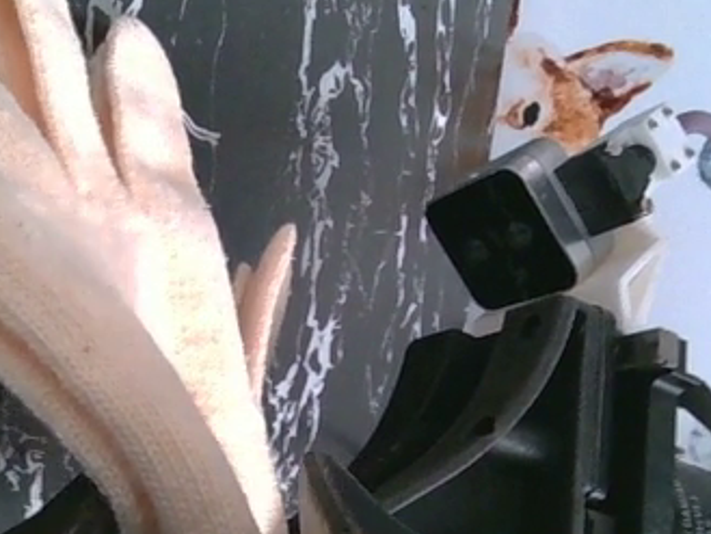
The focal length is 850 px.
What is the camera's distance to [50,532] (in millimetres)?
95

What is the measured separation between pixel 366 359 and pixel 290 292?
109 mm

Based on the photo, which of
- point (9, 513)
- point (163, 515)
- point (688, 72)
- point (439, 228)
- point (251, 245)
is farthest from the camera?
point (688, 72)

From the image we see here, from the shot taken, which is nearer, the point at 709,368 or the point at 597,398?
the point at 597,398

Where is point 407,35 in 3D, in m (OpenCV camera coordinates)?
(0.022, -0.106, 0.413)

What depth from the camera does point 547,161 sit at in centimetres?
25.4

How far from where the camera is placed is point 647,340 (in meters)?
0.22

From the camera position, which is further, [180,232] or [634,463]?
[634,463]

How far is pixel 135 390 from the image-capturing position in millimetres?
115

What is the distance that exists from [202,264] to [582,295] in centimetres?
12.7

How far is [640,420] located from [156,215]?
128mm

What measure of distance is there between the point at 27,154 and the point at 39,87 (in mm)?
20

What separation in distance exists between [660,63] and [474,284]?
0.35 metres

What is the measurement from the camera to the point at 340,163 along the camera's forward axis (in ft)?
1.20

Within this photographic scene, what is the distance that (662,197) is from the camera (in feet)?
1.94

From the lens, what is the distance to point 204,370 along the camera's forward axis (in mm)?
161

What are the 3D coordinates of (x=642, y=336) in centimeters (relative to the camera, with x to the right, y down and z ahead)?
(7.0, 1.8, 22.0)

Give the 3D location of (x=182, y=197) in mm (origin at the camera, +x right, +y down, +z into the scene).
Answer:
(-36, -14, 177)

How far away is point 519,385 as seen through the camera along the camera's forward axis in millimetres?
209

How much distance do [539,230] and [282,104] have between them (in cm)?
10.6

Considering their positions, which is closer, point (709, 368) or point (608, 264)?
point (608, 264)

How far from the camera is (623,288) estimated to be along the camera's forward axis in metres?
0.25

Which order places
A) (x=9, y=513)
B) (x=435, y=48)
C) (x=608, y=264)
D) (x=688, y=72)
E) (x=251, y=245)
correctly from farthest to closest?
(x=688, y=72) > (x=435, y=48) > (x=251, y=245) > (x=608, y=264) > (x=9, y=513)
